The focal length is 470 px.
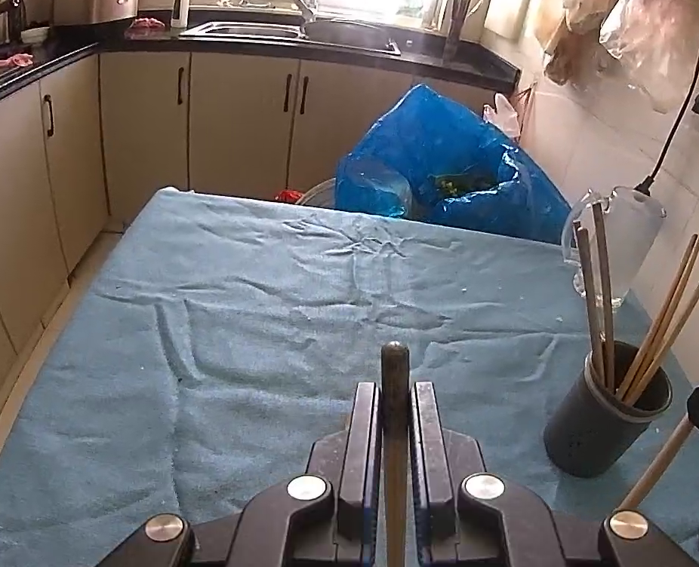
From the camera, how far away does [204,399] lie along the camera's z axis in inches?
14.53

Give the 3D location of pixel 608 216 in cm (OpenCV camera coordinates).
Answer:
(32.9, -8.7, 52.2)

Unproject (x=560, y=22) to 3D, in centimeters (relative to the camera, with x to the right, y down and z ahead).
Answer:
(48.3, -62.0, 88.4)

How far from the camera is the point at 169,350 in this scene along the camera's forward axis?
0.40m

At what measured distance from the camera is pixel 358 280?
1.745 feet

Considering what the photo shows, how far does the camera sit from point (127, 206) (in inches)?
66.58

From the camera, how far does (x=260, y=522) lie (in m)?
0.07

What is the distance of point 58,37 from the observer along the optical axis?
124.6 cm

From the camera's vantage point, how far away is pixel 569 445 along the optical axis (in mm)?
343

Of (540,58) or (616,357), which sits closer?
(616,357)

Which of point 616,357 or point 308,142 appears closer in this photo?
point 616,357

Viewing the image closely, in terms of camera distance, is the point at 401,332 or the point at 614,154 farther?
the point at 614,154

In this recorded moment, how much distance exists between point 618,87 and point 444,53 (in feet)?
3.15

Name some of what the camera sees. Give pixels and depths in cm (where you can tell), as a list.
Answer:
- blue cloth (250, 316): 45.8 cm
- blue plastic bag (444, 173): 90.9 cm
- wooden chopstick (395, 497)
- dark cup (607, 414): 30.3 cm

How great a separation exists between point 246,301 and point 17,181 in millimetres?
1029

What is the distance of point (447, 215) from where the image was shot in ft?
2.34

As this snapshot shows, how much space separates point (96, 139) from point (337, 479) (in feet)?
5.76

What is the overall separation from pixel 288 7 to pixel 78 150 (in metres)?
1.07
